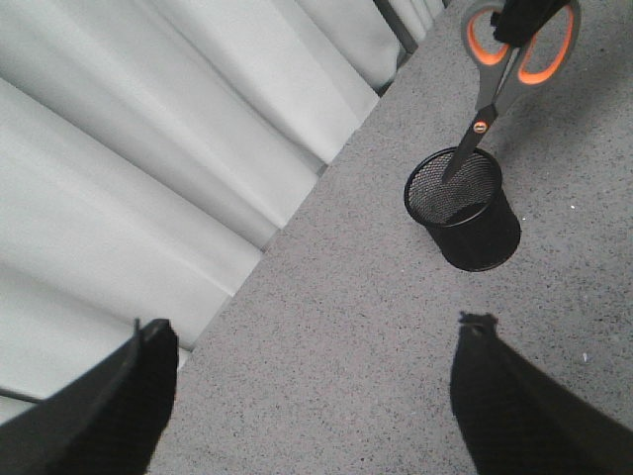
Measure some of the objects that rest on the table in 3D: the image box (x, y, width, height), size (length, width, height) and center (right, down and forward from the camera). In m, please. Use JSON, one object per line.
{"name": "black mesh pen holder", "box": [405, 147, 116, 124], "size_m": [0.086, 0.084, 0.094], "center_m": [0.146, -0.024, 0.478]}

